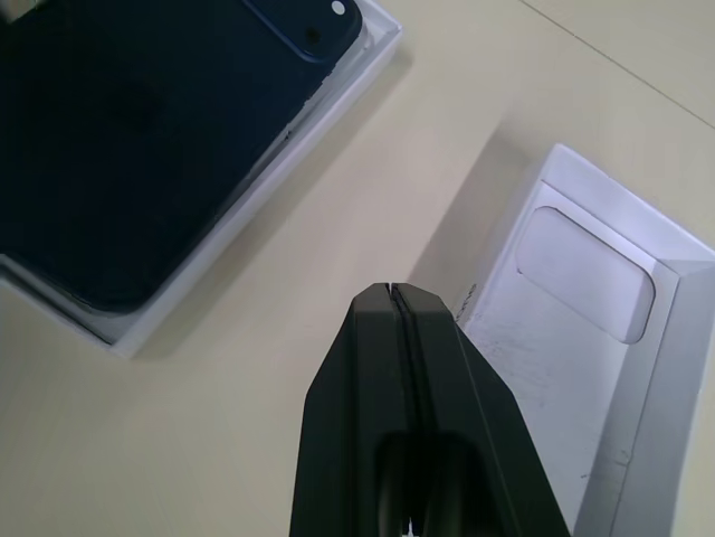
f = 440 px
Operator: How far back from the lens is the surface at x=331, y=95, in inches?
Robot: 7.4
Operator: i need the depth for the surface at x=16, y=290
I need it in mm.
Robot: 133
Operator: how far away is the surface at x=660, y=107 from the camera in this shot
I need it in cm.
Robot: 24.3
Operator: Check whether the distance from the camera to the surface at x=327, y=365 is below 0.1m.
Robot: Yes.
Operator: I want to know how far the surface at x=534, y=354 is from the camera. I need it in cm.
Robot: 18.3
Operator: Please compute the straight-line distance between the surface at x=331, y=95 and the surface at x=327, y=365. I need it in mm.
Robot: 148
